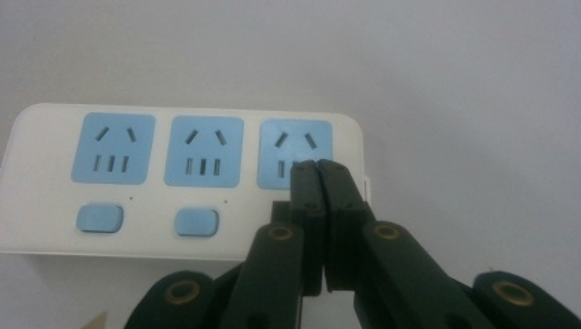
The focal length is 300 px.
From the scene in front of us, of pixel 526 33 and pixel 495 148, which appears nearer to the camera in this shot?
pixel 495 148

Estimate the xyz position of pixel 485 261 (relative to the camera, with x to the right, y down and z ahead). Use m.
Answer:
(0.105, 0.052, 0.158)

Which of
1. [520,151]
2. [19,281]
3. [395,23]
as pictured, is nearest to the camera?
[19,281]

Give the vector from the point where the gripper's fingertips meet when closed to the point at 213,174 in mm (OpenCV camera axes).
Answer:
(-44, -2, 23)

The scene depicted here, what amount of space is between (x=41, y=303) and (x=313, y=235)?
0.507ft

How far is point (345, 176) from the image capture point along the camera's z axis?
91mm

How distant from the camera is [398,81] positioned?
18.6cm

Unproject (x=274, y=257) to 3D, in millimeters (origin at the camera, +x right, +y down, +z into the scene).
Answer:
(-3, 20, 63)

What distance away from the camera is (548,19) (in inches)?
7.98

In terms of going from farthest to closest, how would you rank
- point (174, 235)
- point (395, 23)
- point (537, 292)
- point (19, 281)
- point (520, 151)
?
point (395, 23) → point (520, 151) → point (19, 281) → point (174, 235) → point (537, 292)

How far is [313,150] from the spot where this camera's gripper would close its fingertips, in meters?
0.03

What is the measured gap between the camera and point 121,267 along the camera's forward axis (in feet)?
0.50

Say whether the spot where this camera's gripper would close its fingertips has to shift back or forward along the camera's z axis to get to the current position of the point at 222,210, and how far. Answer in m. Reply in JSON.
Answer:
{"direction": "forward", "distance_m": 0.019}

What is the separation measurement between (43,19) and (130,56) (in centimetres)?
6.5

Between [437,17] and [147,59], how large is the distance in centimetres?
19.3

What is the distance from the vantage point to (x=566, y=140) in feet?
0.59

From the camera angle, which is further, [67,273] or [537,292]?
[67,273]

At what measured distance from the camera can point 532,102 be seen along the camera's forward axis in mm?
185

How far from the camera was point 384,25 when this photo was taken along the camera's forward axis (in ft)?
0.65

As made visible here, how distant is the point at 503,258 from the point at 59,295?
9.07 inches

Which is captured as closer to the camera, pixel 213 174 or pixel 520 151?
pixel 213 174

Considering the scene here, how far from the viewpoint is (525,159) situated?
0.17 m

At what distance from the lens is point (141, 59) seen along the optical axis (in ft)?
0.61

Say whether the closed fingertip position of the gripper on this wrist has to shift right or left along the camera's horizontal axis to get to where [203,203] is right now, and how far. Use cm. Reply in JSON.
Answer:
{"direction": "left", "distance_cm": 4.7}

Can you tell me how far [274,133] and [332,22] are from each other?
102 millimetres

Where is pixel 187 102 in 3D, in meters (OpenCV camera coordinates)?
(-0.062, -0.037, 0.178)

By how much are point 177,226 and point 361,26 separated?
0.17 m
